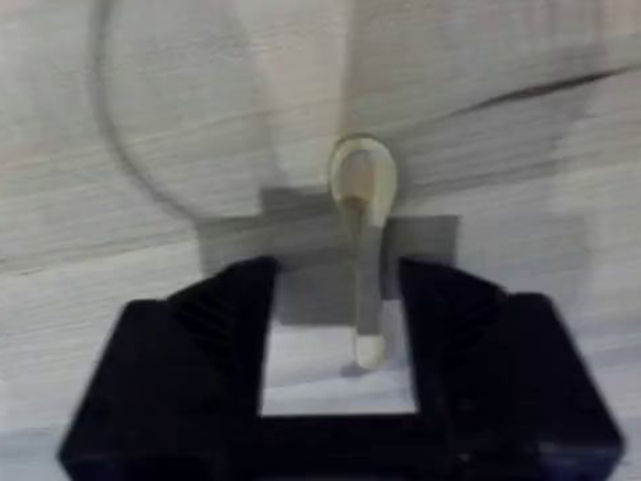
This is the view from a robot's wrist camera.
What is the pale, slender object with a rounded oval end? It is a spoon.
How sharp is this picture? Rather soft and blurry.
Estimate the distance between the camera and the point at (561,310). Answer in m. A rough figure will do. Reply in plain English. Close to 0.22m.
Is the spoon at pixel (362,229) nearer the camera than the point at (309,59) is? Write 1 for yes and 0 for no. 0
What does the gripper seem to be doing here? It seems to be lining up its open fingers around a spoon, perhaps to pick it up or after putting it down.
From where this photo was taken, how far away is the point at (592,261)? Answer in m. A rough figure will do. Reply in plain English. 0.20m from the camera.
